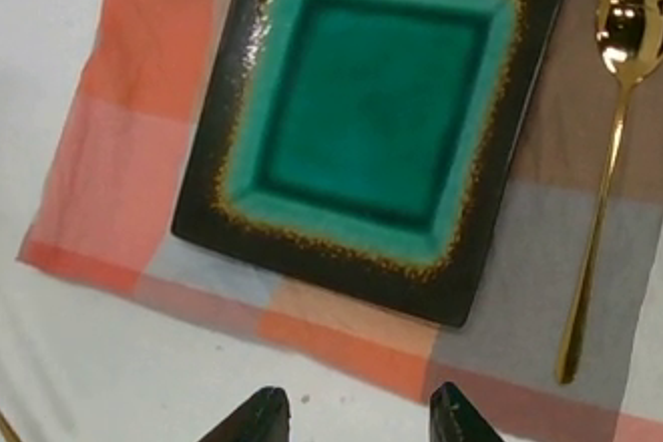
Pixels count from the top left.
### Locate a green square plate with one point.
(x=372, y=113)

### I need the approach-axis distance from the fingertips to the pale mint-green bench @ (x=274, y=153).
not in the image

